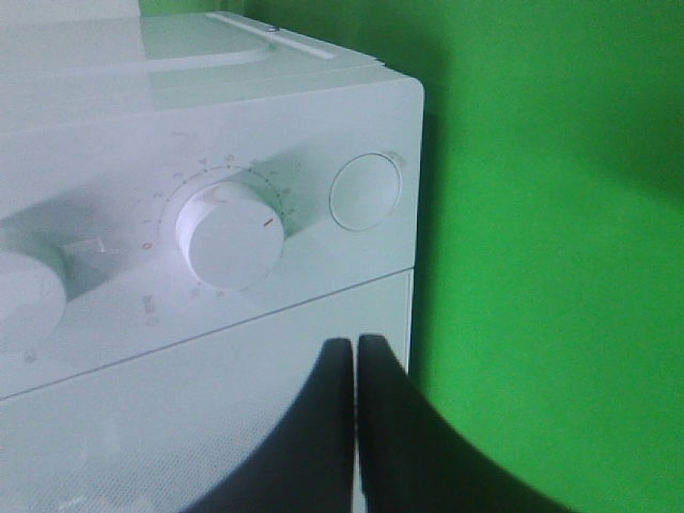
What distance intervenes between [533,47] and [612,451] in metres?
0.14

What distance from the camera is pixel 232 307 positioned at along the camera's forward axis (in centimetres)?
22.2

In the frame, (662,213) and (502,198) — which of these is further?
(502,198)

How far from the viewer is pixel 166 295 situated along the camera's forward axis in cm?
20.6

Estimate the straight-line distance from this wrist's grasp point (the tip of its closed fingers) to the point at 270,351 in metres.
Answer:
0.13

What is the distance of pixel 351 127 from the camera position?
20.8 centimetres

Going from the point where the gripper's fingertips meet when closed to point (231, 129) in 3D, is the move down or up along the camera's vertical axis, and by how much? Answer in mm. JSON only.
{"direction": "up", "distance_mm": 69}

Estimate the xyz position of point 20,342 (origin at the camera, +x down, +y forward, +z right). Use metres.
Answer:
(0.034, 0.175, -0.104)

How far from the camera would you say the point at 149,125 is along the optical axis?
176 mm

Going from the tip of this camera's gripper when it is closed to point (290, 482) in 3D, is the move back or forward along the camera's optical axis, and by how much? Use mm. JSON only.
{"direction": "back", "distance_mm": 56}

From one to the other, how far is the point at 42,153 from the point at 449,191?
0.16 meters

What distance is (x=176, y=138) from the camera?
0.18 meters

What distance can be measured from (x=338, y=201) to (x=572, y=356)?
0.10 metres

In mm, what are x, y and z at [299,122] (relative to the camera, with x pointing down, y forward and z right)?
(-43, 198, -16)

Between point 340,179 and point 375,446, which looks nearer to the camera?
point 375,446

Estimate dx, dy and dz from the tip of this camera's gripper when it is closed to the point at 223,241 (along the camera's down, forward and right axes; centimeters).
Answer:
(-3.0, 6.7, -4.2)

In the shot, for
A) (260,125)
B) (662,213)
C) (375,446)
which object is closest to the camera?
(375,446)

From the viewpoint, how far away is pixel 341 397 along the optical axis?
0.296ft

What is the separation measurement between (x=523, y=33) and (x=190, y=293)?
0.16 metres

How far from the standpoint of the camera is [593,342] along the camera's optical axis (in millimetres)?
183

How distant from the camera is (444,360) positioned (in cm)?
27.1

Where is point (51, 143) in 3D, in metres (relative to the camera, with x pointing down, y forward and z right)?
(-0.029, 0.167, -0.090)

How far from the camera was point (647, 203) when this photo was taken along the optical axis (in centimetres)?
15.9

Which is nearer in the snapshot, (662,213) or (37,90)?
(662,213)

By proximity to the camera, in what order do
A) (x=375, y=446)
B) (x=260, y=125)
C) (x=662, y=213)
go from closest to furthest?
(x=375, y=446) < (x=662, y=213) < (x=260, y=125)

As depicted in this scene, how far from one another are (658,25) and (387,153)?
0.10 m
